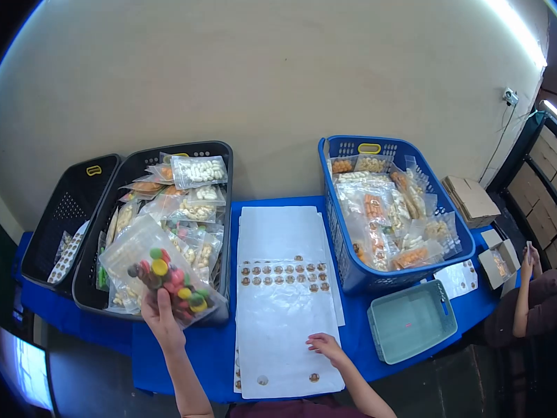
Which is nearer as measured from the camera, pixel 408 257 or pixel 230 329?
pixel 408 257

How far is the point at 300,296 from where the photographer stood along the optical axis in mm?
679

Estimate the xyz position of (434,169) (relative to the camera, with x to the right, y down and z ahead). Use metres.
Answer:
(1.597, -0.421, 1.741)

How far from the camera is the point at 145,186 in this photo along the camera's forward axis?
56.3 cm

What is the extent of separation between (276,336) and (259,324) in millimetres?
69

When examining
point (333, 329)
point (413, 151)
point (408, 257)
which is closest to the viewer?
point (408, 257)

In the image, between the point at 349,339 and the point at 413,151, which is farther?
the point at 413,151

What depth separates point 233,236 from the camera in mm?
838

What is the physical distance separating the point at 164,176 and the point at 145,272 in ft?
1.357

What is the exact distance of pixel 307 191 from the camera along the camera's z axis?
35.43 inches

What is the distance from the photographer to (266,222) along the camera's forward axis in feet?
2.888

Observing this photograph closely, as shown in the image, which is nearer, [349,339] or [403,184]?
[349,339]

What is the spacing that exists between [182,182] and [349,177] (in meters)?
0.593

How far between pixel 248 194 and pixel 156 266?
2.269 feet

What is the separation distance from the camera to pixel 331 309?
25.33 inches

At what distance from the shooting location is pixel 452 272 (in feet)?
2.350

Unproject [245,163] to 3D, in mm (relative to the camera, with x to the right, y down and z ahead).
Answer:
(-132, -179, 830)

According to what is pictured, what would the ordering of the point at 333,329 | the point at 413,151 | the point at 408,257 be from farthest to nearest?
the point at 413,151
the point at 333,329
the point at 408,257

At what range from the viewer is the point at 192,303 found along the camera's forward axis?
0.843 feet

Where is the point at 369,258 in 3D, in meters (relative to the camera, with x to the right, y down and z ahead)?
(0.226, 0.123, 0.492)

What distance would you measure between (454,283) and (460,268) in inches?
4.60

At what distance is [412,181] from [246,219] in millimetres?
702

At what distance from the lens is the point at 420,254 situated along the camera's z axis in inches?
20.31
